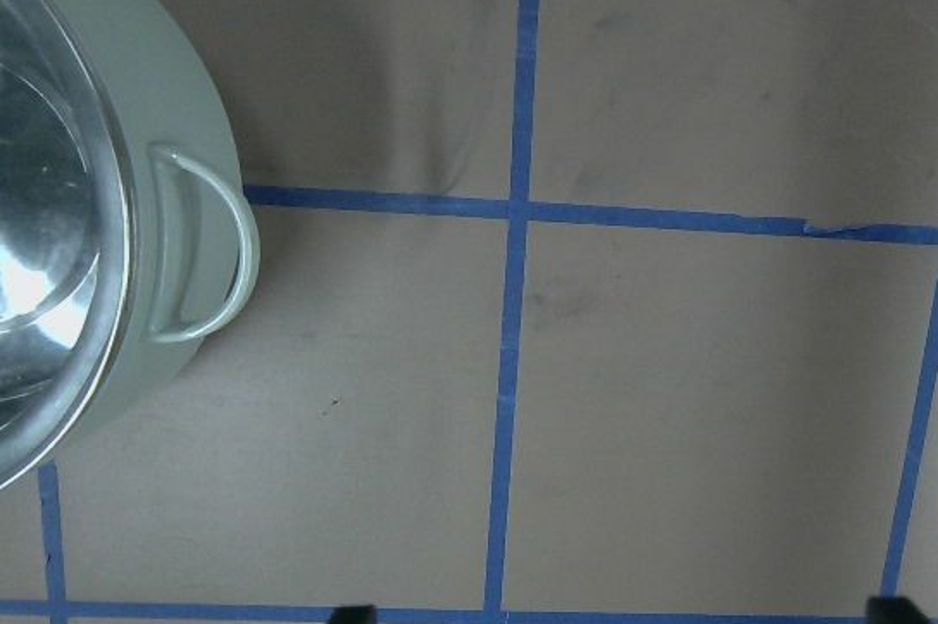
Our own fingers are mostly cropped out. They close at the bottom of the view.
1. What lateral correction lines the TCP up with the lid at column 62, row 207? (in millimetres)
238 mm left
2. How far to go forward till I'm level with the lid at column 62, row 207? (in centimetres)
21 cm
